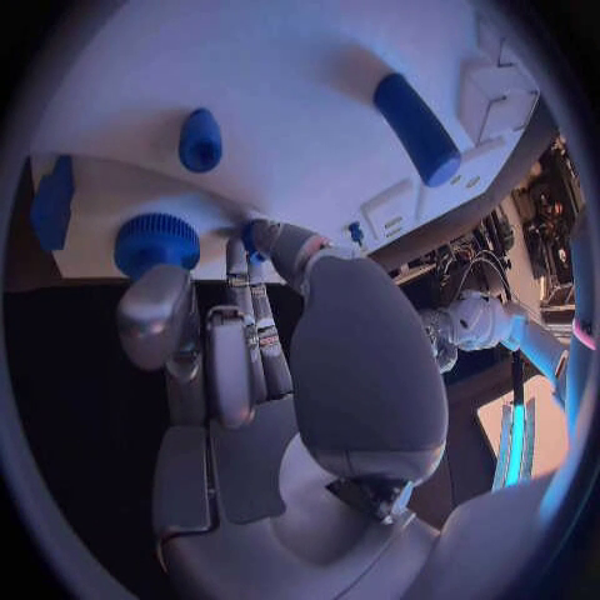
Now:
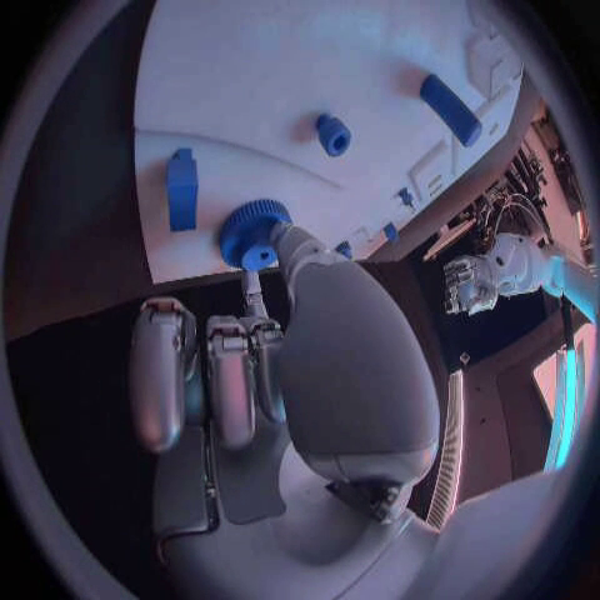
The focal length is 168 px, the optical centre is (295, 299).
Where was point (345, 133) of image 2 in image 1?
[209, 138]
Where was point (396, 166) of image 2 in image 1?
[343, 196]
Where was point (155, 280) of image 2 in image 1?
[64, 275]
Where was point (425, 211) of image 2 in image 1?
[382, 250]
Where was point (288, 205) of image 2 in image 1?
[191, 223]
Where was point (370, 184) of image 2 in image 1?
[305, 211]
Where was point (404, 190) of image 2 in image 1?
[354, 225]
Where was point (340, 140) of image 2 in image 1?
[206, 149]
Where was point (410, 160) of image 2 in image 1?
[363, 192]
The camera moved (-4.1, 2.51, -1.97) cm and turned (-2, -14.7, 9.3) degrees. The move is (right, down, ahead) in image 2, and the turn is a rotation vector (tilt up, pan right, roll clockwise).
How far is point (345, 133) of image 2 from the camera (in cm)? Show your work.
In image 1: (209, 138)
Lens distortion: too large to triangulate
Depth by eye ≈ 5.8 cm
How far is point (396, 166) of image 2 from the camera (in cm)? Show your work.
In image 1: (343, 196)
Lens distortion: too large to triangulate
Depth by eye ≈ 12.3 cm
